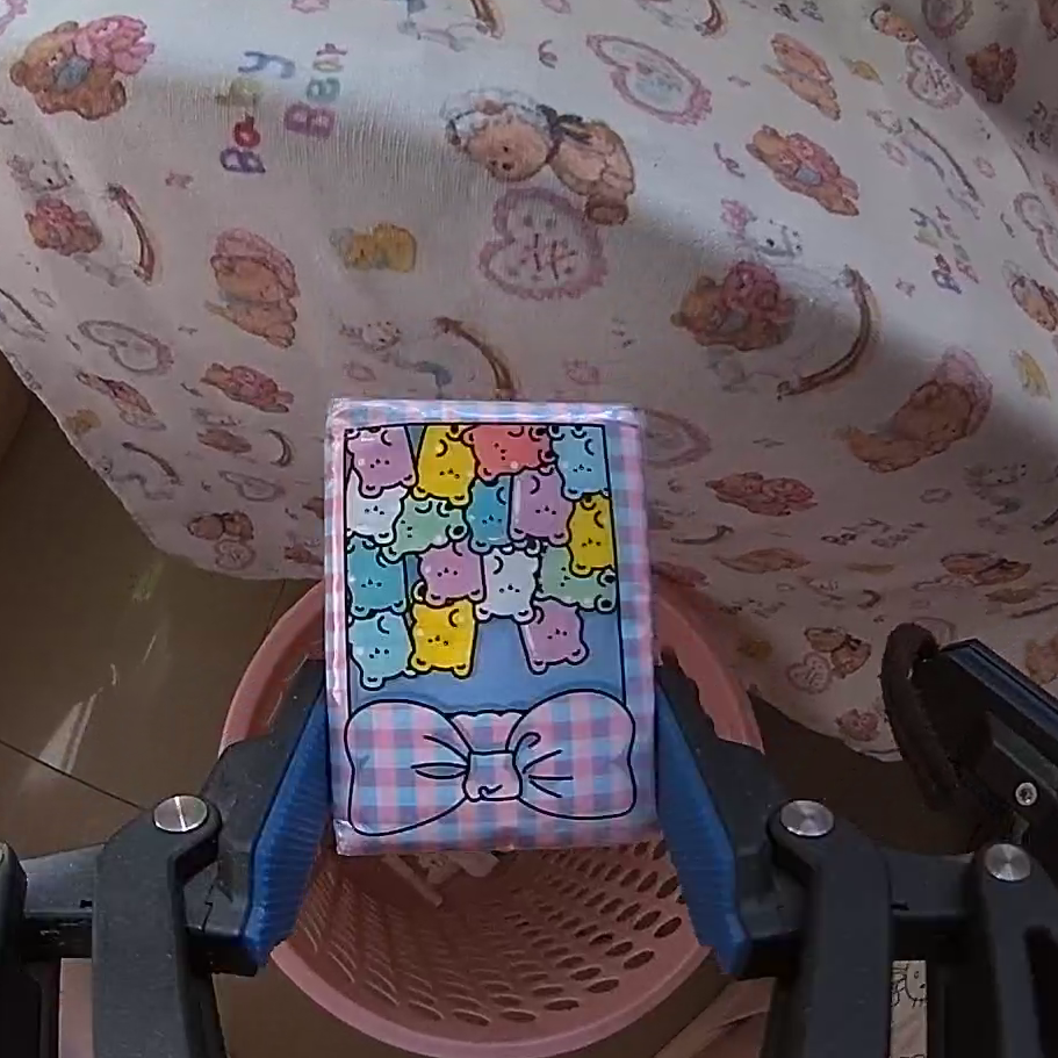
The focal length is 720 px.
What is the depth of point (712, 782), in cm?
8.6
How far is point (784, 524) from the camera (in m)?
0.23
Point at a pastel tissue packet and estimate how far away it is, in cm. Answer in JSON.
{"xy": [488, 582], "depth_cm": 10.9}
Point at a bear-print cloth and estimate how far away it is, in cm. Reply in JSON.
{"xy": [804, 152], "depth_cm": 15.5}
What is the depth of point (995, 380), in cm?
14.0
